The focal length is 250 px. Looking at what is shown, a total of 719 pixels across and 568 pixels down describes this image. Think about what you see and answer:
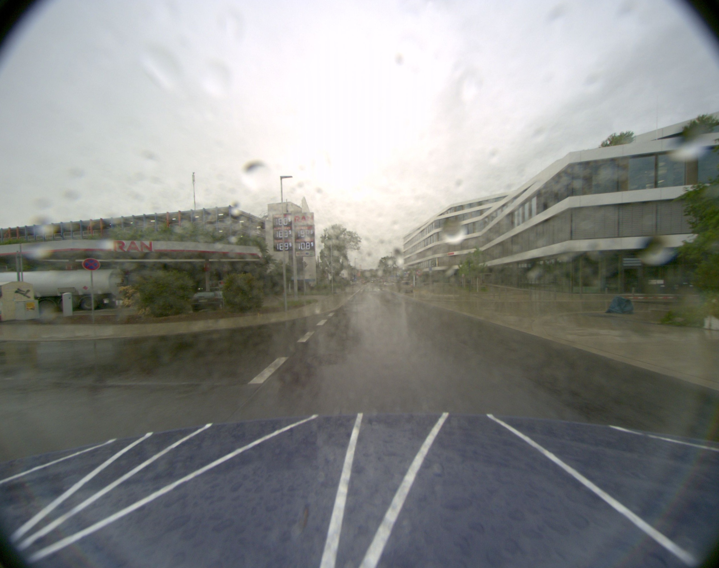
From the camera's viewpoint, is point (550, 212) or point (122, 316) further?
point (550, 212)

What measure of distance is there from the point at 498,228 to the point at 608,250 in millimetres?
30172

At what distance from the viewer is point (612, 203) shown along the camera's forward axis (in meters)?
23.4

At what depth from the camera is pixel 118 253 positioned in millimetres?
20371

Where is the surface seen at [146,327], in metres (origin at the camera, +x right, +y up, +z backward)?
(-9.64, -1.84, -11.34)

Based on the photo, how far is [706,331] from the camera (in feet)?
21.6

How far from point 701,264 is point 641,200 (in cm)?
2151

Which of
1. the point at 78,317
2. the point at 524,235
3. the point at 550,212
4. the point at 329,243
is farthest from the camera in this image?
the point at 329,243

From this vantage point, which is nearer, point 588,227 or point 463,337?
point 463,337

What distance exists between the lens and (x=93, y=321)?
45.3 feet

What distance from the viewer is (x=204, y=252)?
22.0m

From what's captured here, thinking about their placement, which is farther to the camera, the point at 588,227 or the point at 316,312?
the point at 588,227

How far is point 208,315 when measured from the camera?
47.0 ft

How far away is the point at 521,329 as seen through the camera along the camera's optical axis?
26.4 ft

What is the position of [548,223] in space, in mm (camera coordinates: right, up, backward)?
(22065, 7460, -29745)

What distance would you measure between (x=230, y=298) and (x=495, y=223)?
177ft

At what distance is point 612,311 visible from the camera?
34.8 ft

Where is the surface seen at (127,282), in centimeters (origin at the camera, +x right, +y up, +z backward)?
(-2072, 39, -2238)

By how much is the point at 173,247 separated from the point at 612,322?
27.6 m

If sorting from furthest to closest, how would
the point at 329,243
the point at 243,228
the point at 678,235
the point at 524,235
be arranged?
the point at 329,243
the point at 243,228
the point at 524,235
the point at 678,235

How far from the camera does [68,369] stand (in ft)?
19.5

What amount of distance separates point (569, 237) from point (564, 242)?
626 mm

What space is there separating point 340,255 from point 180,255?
1574 inches
